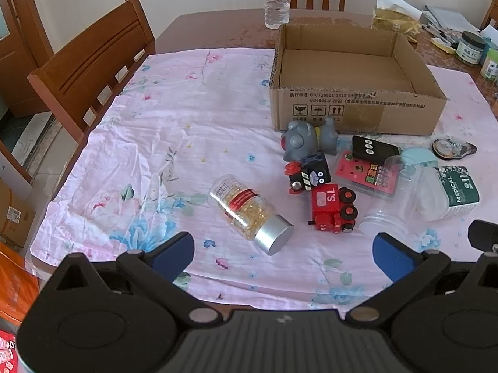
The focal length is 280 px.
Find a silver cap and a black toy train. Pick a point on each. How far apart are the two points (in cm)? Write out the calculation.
Silver cap: at (274, 235), depth ≈ 25.3 cm
Black toy train: at (311, 175), depth ≈ 29.5 cm
Offset across the image ≈ 6.8 cm
Depth offset = 29.5 - 25.3 = 4.2 cm
Total distance = sqrt(offset across the image^2 + depth offset^2) = sqrt(6.8^2 + 4.2^2) = 8.0 cm
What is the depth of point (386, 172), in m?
0.335
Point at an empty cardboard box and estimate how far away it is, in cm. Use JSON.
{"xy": [355, 104], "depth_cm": 34.6}
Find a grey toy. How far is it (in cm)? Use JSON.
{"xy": [309, 139], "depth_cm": 33.8}
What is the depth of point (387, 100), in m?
0.339
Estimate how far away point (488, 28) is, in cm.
104.4
